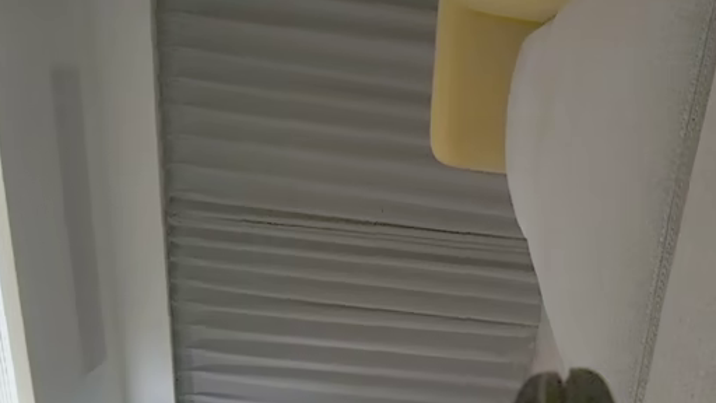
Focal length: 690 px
the spot at pixel (323, 316) depth from viewpoint: 4.00 m
distance from camera to the spot at pixel (397, 328): 3.94 m
distant one of the spot at pixel (655, 21), the spot at pixel (388, 360): the spot at pixel (388, 360)
depth at the spot at pixel (228, 262): 4.03 m
the spot at pixel (84, 367) range from camera: 3.93 m
the spot at pixel (610, 307) depth value: 0.61 m
